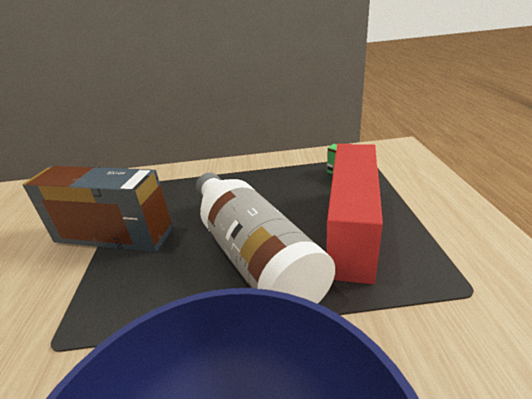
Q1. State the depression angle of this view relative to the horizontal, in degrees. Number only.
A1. 33

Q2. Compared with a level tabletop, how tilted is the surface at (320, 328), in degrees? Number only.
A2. 83

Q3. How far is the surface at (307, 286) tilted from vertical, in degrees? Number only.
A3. 0

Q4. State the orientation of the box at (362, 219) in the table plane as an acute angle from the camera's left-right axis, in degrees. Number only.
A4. 77

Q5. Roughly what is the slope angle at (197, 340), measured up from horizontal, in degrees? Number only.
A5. 67

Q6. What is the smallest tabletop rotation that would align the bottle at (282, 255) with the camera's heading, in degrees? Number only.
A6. 27

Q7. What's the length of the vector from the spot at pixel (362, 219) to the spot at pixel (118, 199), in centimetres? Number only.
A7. 22.4

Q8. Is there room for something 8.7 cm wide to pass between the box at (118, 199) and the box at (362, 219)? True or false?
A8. true

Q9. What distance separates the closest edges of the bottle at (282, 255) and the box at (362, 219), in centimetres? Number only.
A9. 0.7

